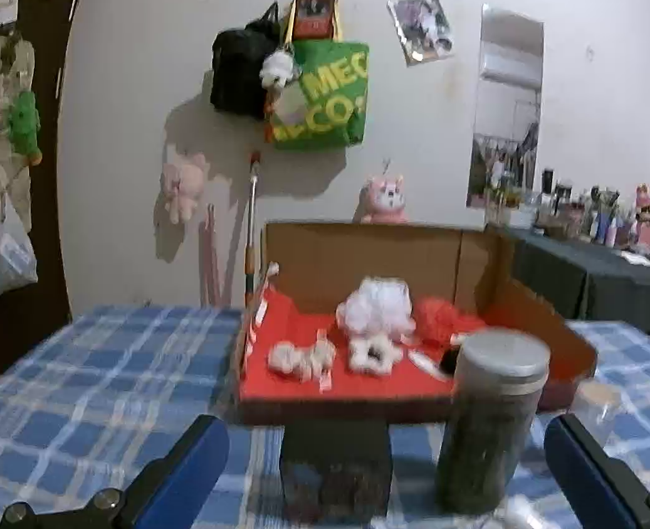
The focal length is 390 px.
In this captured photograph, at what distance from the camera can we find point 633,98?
1.277 metres

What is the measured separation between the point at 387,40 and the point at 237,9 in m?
0.592

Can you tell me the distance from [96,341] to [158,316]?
0.112 meters

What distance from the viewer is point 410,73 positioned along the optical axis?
1304 mm

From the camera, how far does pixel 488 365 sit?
19.2 centimetres

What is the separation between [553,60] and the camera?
1.262m

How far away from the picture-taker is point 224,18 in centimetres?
123.8

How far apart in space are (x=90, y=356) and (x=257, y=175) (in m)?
1.065

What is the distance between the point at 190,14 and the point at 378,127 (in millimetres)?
903

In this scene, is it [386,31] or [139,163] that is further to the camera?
[139,163]

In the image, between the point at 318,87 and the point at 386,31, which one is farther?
the point at 386,31

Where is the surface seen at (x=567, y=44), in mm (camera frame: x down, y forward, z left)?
(-1009, 1235, -993)

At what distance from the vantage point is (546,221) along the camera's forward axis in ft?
4.148

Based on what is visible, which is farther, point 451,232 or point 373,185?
point 373,185

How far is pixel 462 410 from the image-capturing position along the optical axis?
0.211 metres

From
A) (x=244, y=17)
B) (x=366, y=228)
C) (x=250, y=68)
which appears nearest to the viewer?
(x=366, y=228)

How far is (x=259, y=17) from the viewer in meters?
1.240

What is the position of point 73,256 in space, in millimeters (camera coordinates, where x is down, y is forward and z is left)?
(-67, 1471, 1142)

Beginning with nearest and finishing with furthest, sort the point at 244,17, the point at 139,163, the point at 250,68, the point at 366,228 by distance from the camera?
the point at 366,228 → the point at 250,68 → the point at 244,17 → the point at 139,163

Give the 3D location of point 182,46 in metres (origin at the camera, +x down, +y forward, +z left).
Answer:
(-0.854, 1.263, 0.583)

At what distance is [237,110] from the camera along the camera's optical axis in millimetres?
1235

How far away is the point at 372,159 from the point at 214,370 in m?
1.143

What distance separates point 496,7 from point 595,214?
0.960 meters
